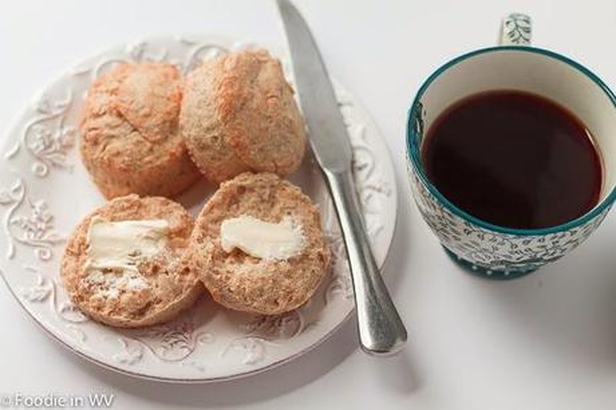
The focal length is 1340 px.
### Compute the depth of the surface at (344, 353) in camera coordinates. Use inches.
22.9

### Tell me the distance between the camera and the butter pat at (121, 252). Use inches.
22.6

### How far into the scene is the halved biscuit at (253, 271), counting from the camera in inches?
22.2

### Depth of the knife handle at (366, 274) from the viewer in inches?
22.5

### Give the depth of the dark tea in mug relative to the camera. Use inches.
22.3

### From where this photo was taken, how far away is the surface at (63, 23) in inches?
26.8

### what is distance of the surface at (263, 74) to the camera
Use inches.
23.7

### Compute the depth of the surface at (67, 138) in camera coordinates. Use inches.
24.5

